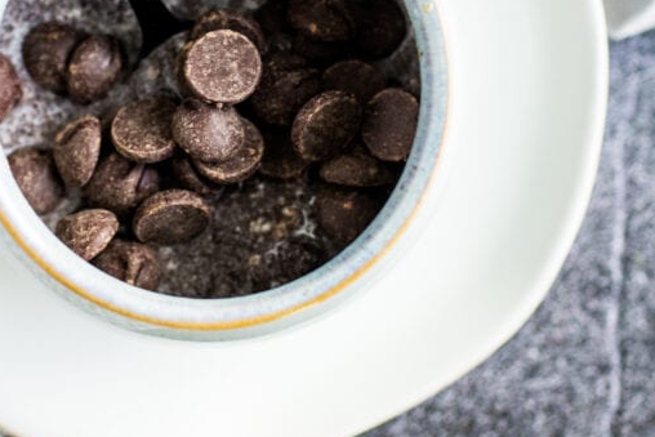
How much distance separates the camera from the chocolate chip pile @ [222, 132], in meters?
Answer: 0.33 meters
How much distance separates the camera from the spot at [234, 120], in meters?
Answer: 0.33 meters
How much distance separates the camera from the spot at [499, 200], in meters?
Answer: 0.36 meters
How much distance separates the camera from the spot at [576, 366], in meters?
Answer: 0.43 meters
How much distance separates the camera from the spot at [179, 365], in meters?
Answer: 0.36 meters
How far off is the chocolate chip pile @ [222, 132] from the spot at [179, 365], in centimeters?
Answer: 7 centimeters
